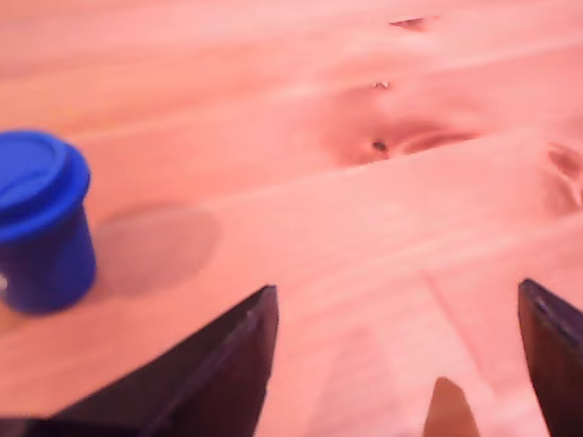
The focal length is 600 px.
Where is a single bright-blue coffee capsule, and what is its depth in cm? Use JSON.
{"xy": [19, 218], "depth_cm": 13.1}
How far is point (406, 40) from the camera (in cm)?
27.6
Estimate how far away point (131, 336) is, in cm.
15.4
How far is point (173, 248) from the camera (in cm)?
17.7
